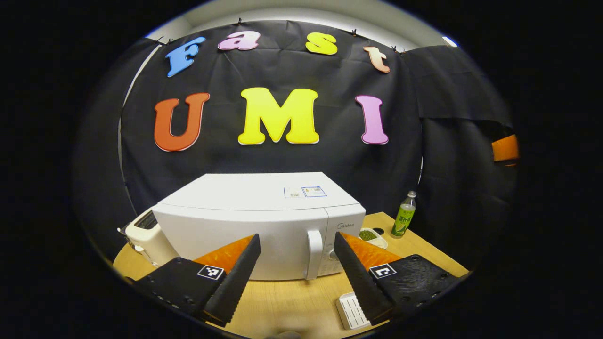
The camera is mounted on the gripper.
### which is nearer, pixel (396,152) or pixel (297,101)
Pixel (297,101).

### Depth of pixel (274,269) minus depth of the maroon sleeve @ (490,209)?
Maroon sleeve not visible.

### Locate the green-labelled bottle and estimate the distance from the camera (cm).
(404,220), 38.2 cm

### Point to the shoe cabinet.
Not visible.

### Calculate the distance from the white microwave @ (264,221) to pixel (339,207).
12.2 cm.

